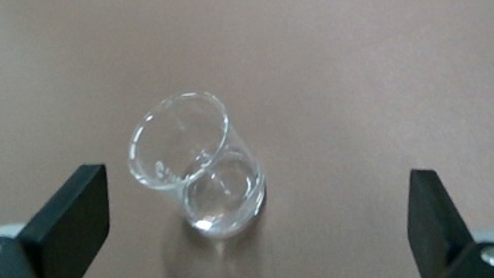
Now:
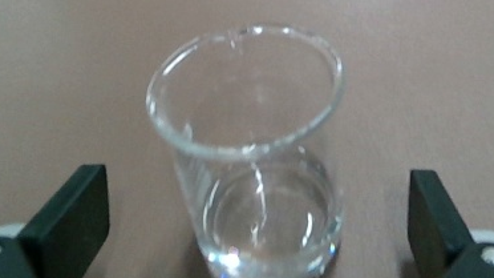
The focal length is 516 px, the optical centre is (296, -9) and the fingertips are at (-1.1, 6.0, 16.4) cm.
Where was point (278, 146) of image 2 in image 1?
[216, 154]
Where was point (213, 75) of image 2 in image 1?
[166, 128]
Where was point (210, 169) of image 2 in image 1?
[181, 186]
